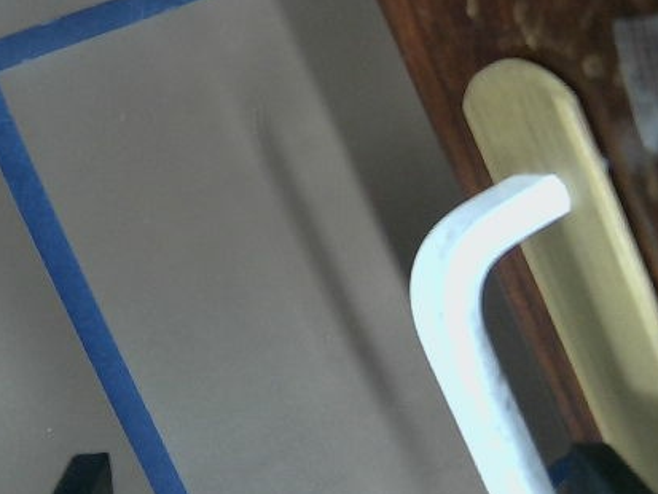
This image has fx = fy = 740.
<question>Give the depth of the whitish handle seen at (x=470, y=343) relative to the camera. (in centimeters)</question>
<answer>Roughly 14.9 cm.</answer>
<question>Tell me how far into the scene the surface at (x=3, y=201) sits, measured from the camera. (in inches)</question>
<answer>The surface at (x=3, y=201) sits about 9.3 in away.</answer>
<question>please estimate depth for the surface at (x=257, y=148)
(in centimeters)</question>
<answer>Its depth is about 26.8 cm.</answer>
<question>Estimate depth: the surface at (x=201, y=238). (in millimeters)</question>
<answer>It's roughly 262 mm from the lens.</answer>
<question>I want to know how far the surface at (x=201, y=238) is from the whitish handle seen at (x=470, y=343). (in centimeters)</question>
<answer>It's about 13.6 cm.</answer>
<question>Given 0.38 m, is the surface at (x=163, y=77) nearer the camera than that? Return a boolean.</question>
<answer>True</answer>
